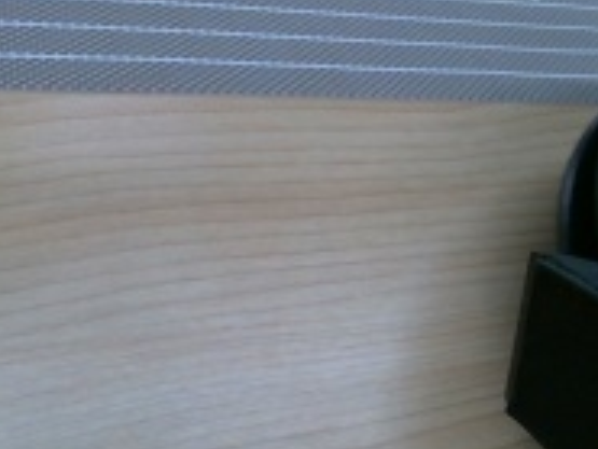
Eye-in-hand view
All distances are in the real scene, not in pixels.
point-to-point distance point x=43, y=421–point x=353, y=331: 3 inches
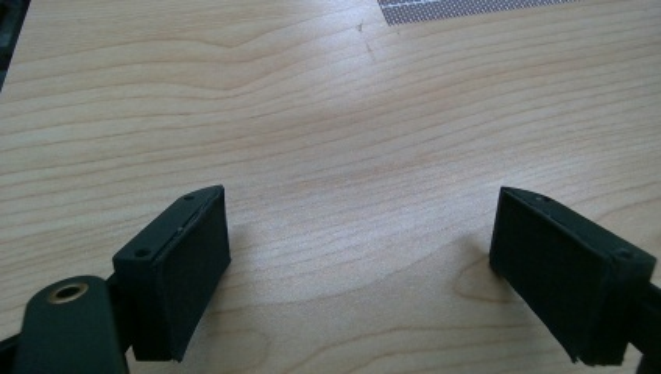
point-to-point distance point x=173, y=116–point x=306, y=275: 3 inches
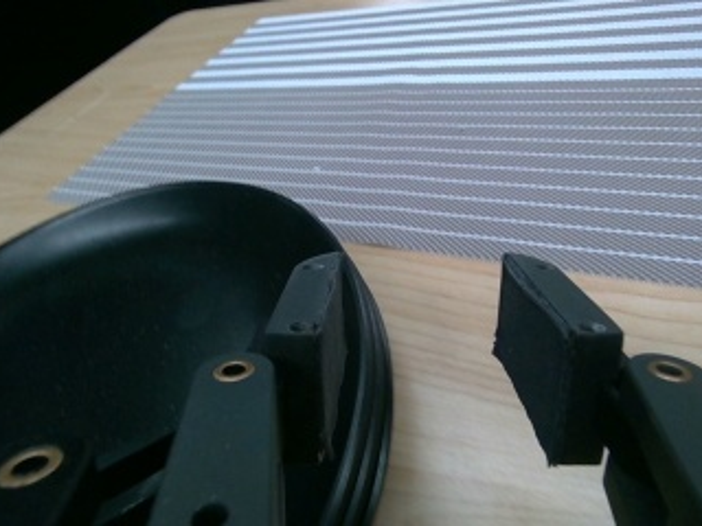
point-to-point distance point x=194, y=345–point x=137, y=154: 9 inches
